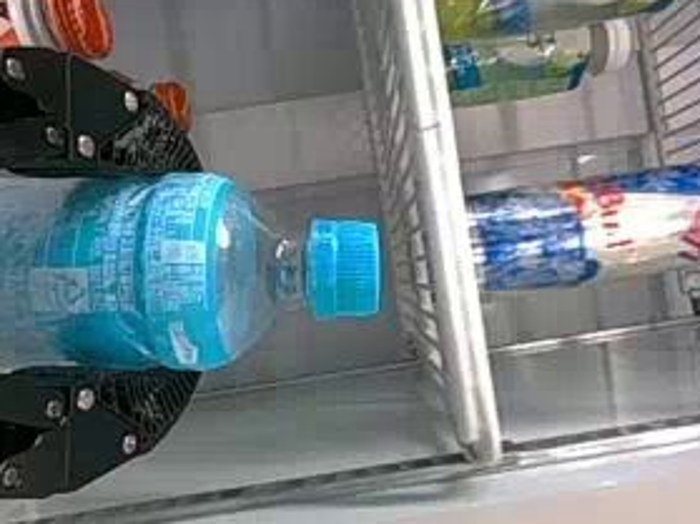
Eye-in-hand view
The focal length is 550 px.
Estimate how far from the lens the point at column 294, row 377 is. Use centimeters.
53.2
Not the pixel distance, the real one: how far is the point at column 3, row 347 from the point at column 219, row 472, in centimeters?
15.2
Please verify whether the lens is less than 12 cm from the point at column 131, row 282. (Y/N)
N
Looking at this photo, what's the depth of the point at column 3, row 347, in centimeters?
16.6
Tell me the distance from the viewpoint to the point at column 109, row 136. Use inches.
5.8
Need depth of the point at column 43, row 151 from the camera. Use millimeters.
124
